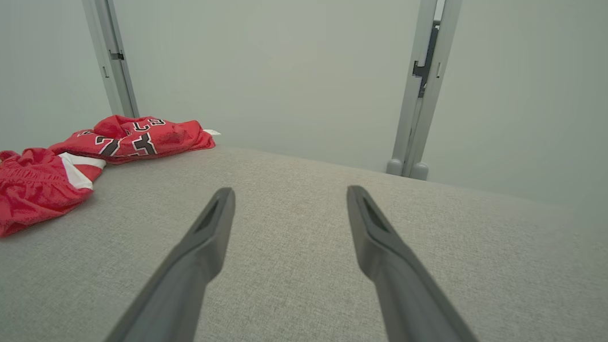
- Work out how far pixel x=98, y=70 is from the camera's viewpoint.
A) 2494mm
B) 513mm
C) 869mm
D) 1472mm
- C
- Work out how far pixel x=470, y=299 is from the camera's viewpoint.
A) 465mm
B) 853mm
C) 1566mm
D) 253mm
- D
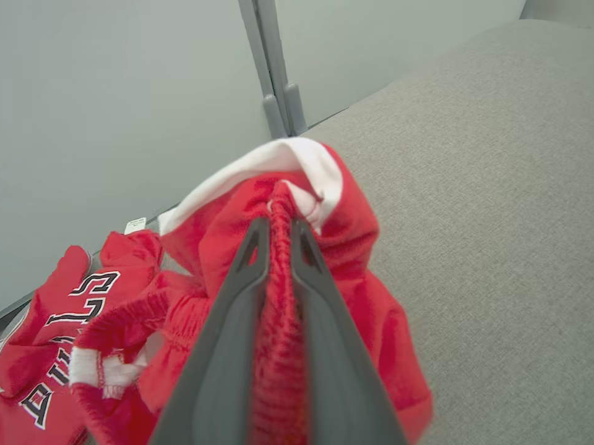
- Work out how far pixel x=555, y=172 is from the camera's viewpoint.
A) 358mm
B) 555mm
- A
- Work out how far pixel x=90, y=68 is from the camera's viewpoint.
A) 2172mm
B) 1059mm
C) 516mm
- C
